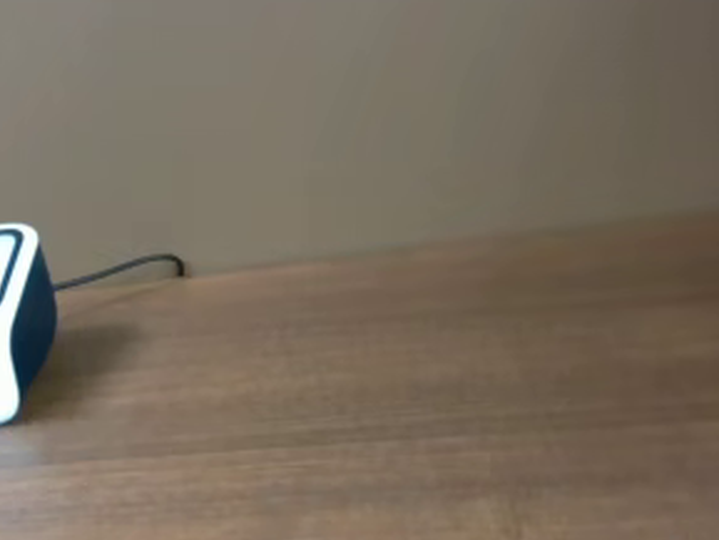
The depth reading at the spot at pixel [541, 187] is 626 mm.
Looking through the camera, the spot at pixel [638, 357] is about 469 mm away.
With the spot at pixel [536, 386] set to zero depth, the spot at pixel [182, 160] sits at 146 mm.
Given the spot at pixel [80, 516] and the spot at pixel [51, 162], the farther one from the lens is the spot at pixel [51, 162].
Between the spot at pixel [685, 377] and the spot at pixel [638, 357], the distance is 27 mm.
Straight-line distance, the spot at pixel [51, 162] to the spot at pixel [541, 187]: 369 mm.
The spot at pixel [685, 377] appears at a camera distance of 450 mm.
